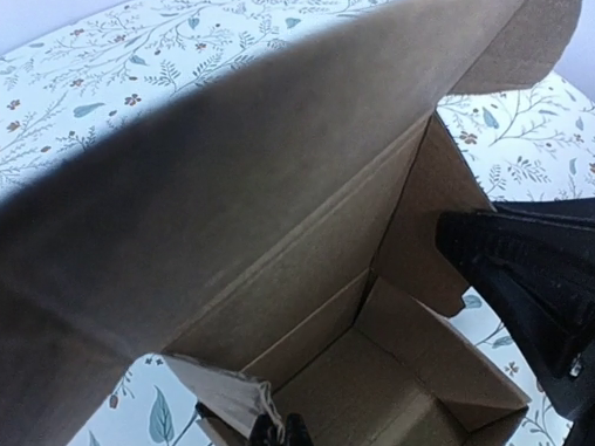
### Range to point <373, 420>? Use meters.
About 0.203 meters.

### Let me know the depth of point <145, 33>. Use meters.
Roughly 0.412 meters from the viewpoint.

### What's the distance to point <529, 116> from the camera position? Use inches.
Roughly 14.9 inches.

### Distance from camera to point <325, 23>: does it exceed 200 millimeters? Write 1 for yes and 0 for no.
1

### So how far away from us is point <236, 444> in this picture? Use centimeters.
Looks like 15.4 centimeters.

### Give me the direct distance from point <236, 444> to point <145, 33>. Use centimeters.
It comes to 43.8 centimeters.

